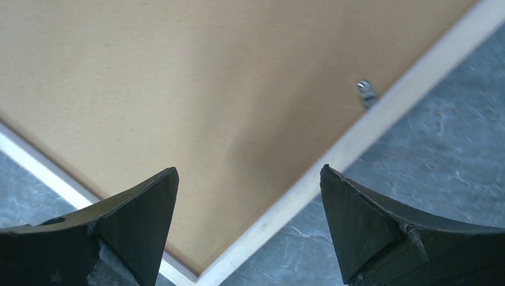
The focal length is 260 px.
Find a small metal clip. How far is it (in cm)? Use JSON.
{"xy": [365, 89], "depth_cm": 17.8}
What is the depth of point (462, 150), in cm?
18.4
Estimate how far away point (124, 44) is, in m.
0.186
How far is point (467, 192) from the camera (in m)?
0.191
